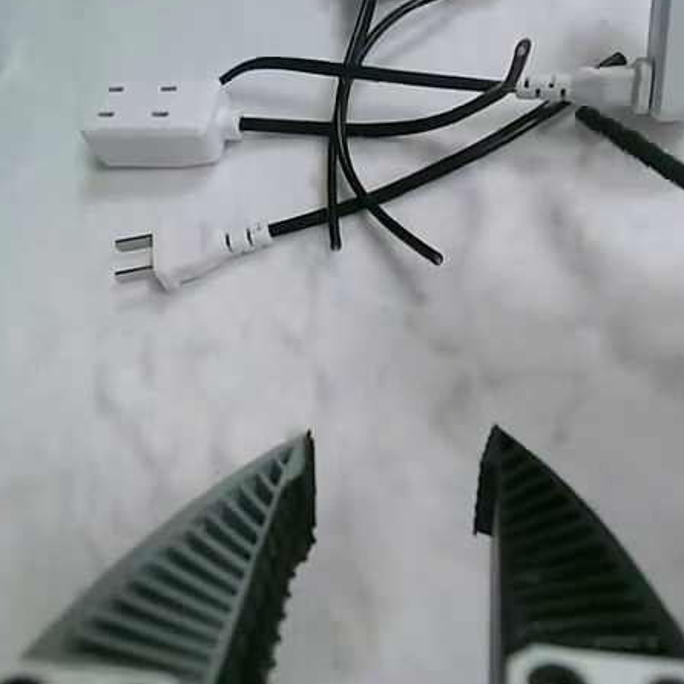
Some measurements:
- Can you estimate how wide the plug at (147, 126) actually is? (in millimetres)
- 29 millimetres.
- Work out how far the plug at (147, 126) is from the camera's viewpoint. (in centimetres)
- 24.1 centimetres.
